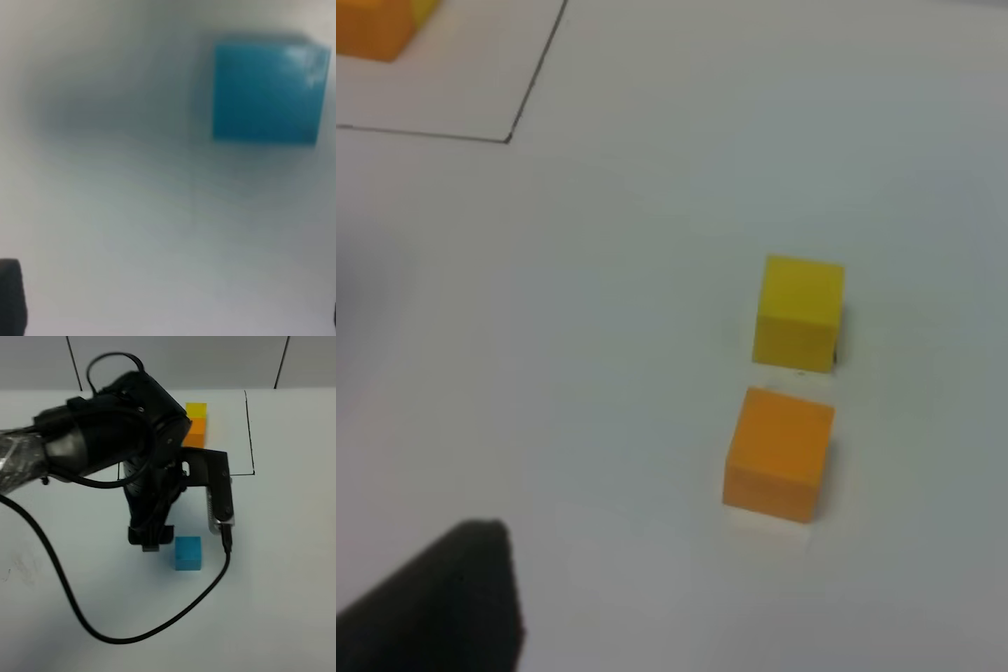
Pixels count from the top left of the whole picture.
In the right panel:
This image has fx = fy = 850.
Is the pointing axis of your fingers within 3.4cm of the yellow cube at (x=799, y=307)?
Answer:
No.
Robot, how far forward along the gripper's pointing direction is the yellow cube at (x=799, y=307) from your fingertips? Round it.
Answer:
About 29cm along the axis.
